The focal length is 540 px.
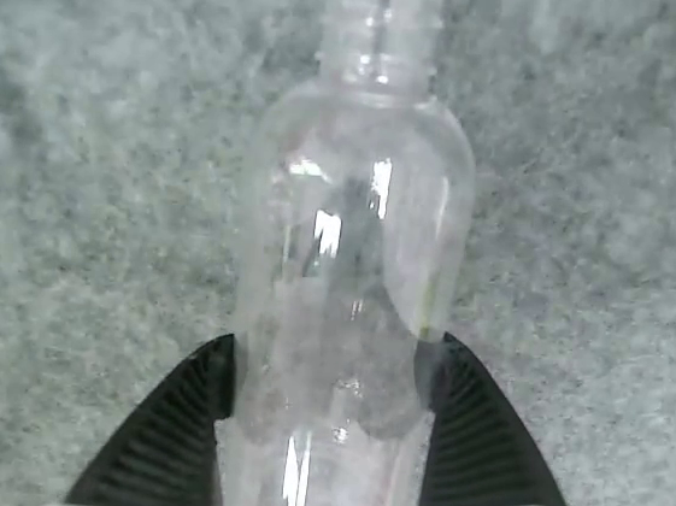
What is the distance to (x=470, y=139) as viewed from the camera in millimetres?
115

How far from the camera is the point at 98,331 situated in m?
0.14

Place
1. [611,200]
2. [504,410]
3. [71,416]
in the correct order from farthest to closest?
1. [71,416]
2. [611,200]
3. [504,410]

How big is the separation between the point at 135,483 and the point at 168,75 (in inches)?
3.02

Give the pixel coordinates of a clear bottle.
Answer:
(347, 252)

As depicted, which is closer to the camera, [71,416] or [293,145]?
[293,145]

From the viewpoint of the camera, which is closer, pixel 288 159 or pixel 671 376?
pixel 288 159

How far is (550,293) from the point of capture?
12.9cm

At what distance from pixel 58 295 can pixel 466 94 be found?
0.10 meters

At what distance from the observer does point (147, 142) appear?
0.12 m

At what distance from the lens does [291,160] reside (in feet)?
0.36

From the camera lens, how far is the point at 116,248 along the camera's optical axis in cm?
12.7

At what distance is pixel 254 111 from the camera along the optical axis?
11.4 cm

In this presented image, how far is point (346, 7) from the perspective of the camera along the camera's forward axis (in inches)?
4.09

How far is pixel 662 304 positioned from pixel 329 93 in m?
0.10

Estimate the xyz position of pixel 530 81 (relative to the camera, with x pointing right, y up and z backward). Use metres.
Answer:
(0.039, 0.035, -0.111)

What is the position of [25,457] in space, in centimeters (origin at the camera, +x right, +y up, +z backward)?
(-8.6, -5.6, -15.1)
